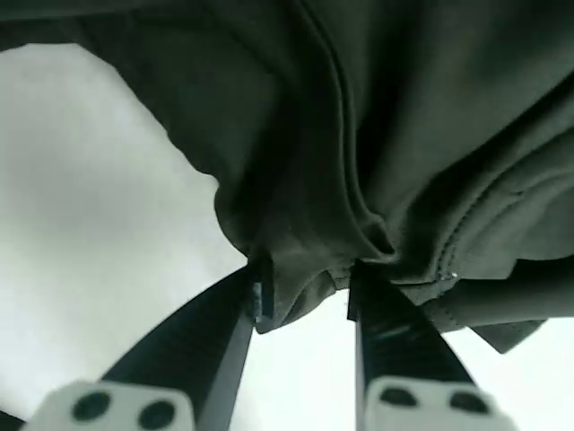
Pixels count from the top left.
Which is the far one, point (263, 275) or point (437, 398)?
point (263, 275)
Camera-to-point (247, 132) range (centimetres)? Leave out the unit.
12.9
How much distance separates the camera from point (305, 402) (centimetres)? Leave out the unit.
19.9
Need depth of point (119, 254) from the camera. I need it in centimetres. Leave out the unit.
15.9
Quick sanity check: point (122, 150) more than 23 cm out from the camera?
no
Estimate depth: point (0, 170). I need it in centimetres. Leave out the unit.
14.3
